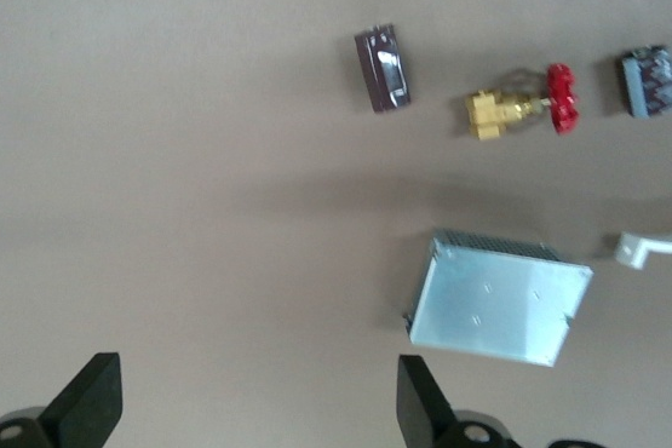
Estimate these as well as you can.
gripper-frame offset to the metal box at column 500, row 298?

Right 19.0 cm / down 3.8 cm / forward 23.0 cm.

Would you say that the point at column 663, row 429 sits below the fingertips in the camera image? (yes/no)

Yes.

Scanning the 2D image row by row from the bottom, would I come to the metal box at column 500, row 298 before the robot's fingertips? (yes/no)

No.

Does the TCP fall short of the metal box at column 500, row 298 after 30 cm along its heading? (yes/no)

No.

